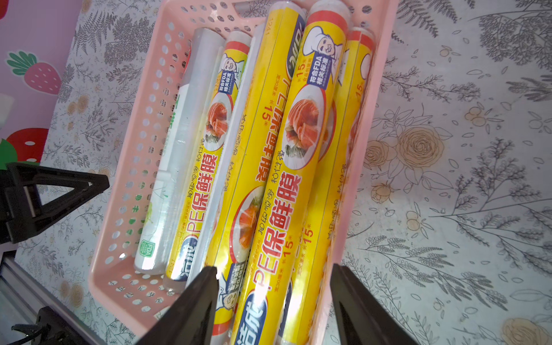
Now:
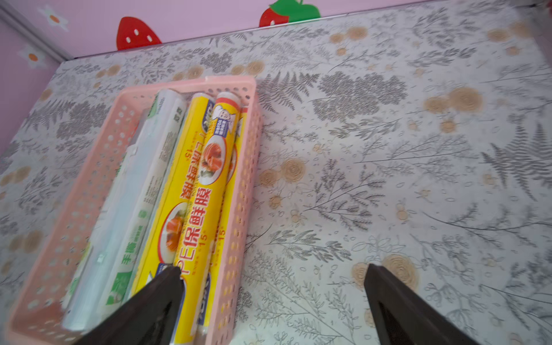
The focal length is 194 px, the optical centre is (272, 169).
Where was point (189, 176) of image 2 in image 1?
[267, 149]
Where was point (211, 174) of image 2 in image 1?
[302, 153]
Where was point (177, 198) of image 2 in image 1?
[252, 181]
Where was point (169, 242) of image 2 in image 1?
[242, 239]
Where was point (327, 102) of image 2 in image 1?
[515, 21]
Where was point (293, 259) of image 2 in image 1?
[401, 280]
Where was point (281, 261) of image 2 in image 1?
[382, 277]
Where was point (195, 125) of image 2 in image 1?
[277, 63]
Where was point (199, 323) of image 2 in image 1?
[279, 336]
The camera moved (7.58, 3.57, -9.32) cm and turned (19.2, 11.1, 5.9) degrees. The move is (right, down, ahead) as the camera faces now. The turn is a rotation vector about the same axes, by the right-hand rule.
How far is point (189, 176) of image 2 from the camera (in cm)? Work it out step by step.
In image 1: (267, 149)
Lens distortion: small
Corrected for the turn = (267, 149) rotated by (-19.2, -11.1, -5.9) degrees = (229, 218)
Parallax in y = 218 − 176 = 42 px
Pixels from centre = 218 − 169 = 49 px
Depth = (focal length × move down − pixels from centre × move ahead) / parallax = (194 × 3.57 − 49 × (-9.32)) / 42 = (692.58 − (-456.68)) / 42 = 1149.26 / 42 = 27.4 cm
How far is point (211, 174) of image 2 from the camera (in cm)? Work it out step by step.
In image 1: (302, 153)
Lens distortion: small
Corrected for the turn = (302, 153) rotated by (-19.2, -11.1, -5.9) degrees = (266, 218)
Parallax in x = 266 − 211 = 55 px
Pixels from centre = 266 − 272 = -6 px
Depth = (focal length × move right − pixels from centre × move ahead) / parallax = (194 × 7.58 − (-6) × (-9.32)) / 55 = (1470.52 − 55.92) / 55 = 1414.6 / 55 = 25.7 cm
